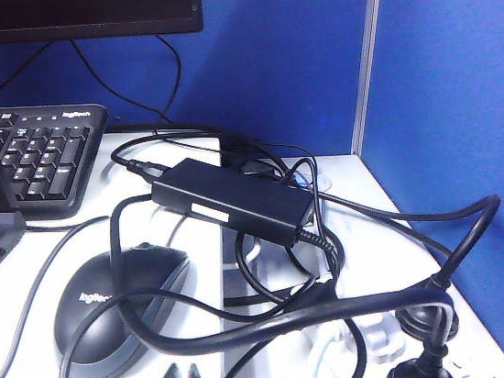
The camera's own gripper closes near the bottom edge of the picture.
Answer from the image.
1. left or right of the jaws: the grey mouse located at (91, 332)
The answer is left.
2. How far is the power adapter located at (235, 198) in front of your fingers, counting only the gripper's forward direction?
Looks like 9.1 in.
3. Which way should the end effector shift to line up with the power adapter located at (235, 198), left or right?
For the power adapter located at (235, 198), it's right.
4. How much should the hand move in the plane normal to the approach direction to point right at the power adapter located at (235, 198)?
Shift 0.6 in right and 3.6 in down.
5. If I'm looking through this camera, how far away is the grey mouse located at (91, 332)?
About 8.2 in.
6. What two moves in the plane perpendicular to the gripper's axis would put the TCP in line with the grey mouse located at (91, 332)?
It's 2.3 in left and 3.2 in down.
